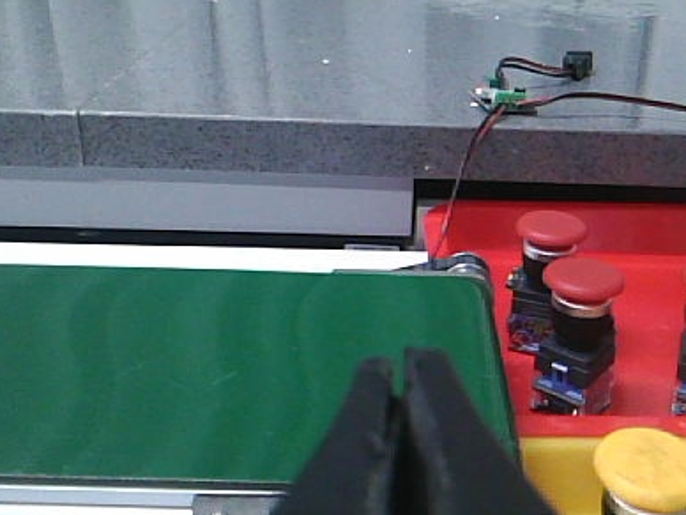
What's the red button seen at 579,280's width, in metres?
0.036 m
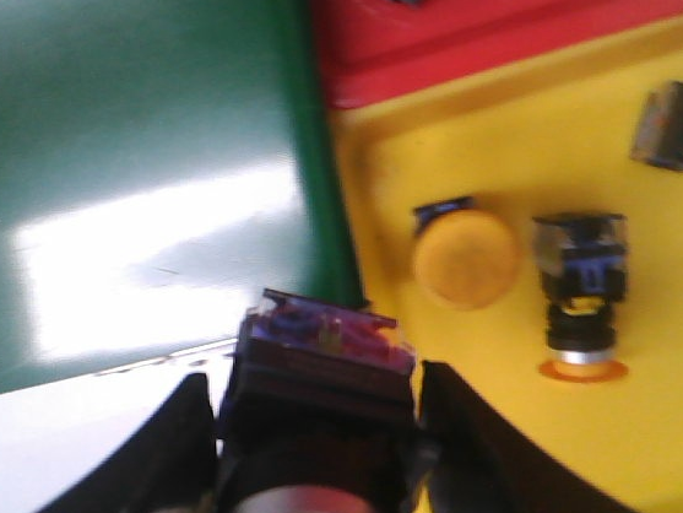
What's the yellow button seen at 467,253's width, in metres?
0.036 m
